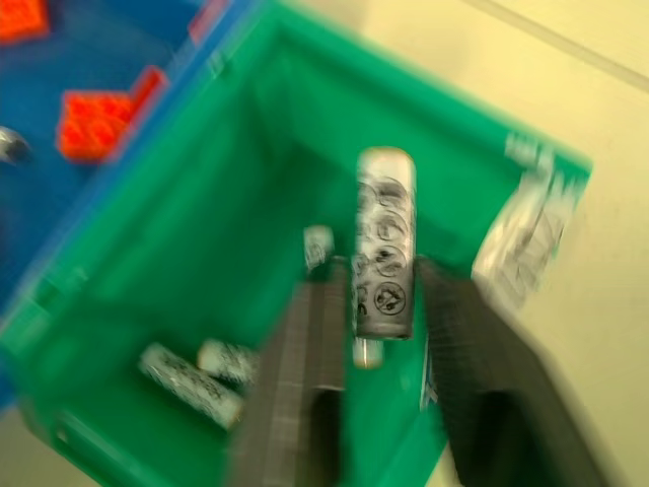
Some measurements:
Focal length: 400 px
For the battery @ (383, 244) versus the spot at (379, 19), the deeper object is the spot at (379, 19).
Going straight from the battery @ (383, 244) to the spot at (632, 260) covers 18 cm.
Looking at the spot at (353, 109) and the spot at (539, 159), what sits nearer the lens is the spot at (539, 159).
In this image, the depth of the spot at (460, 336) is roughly 7 cm.
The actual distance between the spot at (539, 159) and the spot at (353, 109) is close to 7 cm.
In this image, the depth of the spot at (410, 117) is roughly 14 cm.
